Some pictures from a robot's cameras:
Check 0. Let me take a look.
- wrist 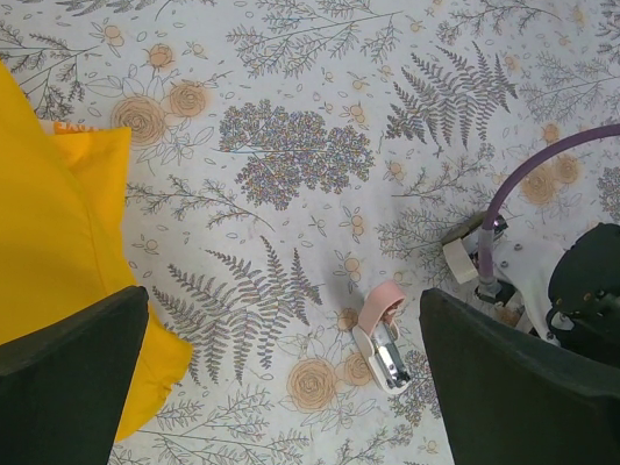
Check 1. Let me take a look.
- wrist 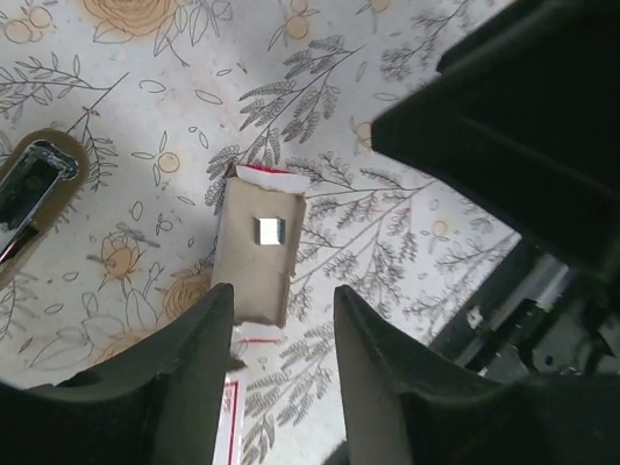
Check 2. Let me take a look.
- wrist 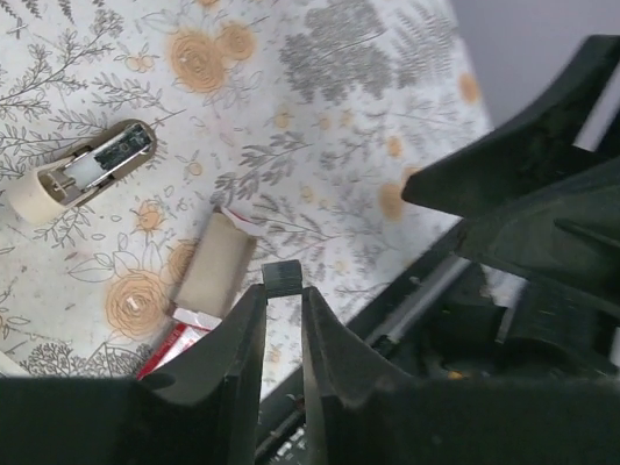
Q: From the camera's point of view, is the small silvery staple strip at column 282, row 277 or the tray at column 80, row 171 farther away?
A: the tray
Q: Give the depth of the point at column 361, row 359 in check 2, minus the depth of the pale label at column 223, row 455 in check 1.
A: -12 centimetres
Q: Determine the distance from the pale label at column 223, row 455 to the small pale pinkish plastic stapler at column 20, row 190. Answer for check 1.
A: 14 centimetres
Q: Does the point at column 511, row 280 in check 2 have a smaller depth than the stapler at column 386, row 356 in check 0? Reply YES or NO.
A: NO
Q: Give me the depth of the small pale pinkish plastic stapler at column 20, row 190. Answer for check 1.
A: 17 centimetres
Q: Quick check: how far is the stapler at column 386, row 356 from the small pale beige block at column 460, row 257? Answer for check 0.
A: 10 centimetres
